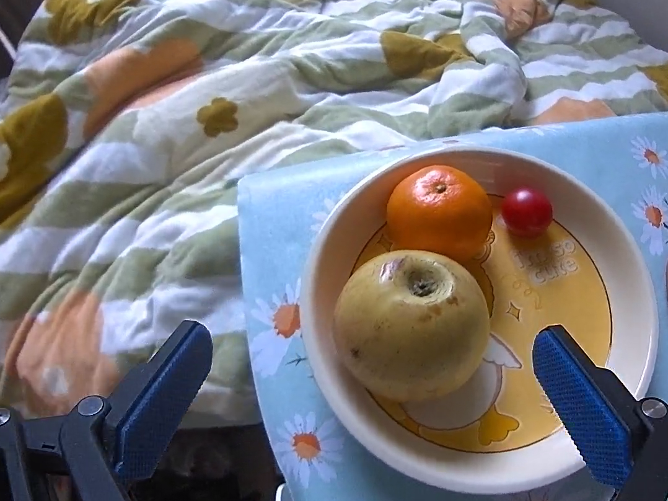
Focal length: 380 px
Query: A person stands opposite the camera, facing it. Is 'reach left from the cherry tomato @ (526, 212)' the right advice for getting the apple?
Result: no
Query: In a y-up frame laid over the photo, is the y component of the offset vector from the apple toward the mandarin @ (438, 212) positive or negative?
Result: positive
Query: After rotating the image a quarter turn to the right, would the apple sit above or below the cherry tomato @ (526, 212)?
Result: above
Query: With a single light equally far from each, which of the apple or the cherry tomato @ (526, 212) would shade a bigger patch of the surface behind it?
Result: the apple
